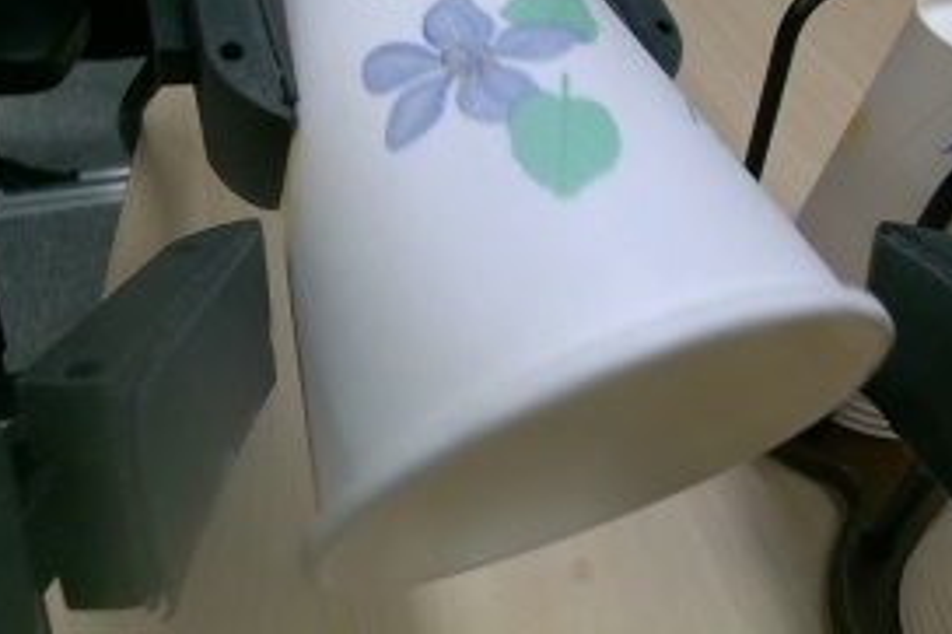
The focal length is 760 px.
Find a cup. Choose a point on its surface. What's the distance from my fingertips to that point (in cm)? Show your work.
Where the fingertips would meet: pixel (555, 257), depth: about 11.2 cm
Cup: pixel (582, 327), depth: about 5.3 cm
Ahead = object depth - fingertip depth = 5.3 - 11.2 = -5.9 cm
Right of the fingertips: about -0.3 cm
Down from the fingertips: about 0.1 cm
Total distance = sqrt(ahead^2 + right^2 + down^2) = sqrt((-5.9)^2 + (-0.3)^2 + 0.1^2) = 5.9 cm
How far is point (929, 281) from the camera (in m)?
0.086
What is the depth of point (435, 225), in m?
0.063
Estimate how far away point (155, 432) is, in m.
0.068
